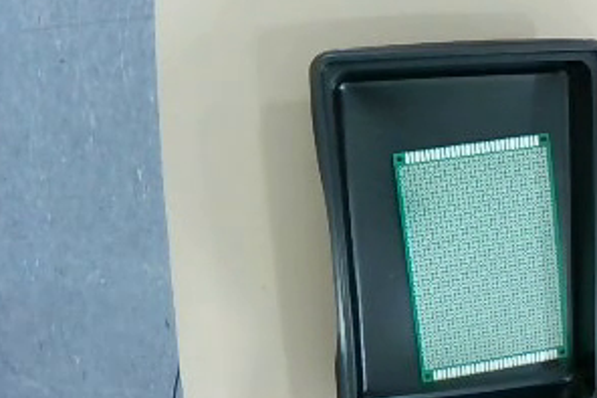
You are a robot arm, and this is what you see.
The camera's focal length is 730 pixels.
From the image, the width of the flat BCB is estimated at eight centimetres.
The longest side of the flat BCB is approximately twelve centimetres.
